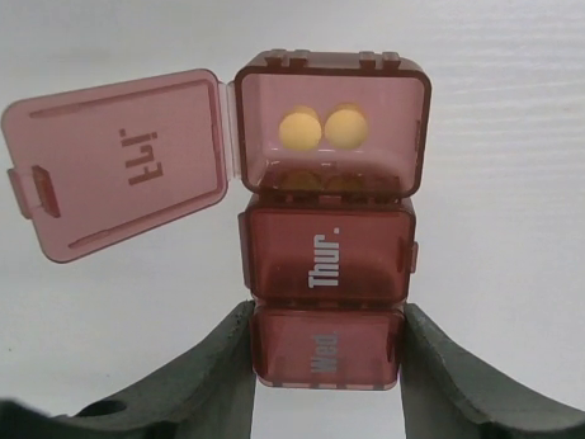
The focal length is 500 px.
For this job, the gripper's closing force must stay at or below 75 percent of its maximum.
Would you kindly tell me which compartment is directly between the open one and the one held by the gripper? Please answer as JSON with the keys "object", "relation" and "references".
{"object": "Thur. compartment", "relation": "between", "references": ["open Fri. compartment", "Wed. compartment"]}
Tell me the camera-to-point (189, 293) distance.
Around 29.3 cm
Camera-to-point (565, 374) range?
Around 25.4 cm
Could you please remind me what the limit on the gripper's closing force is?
The limit is 75 percent of the gripper's maximum closing force.
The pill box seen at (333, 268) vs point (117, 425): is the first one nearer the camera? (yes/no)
No
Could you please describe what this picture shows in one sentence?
A gripper holds a translucent reddish pill organizer over a pale surface, with its "Fri." lid open to show round yellowish pills inside.
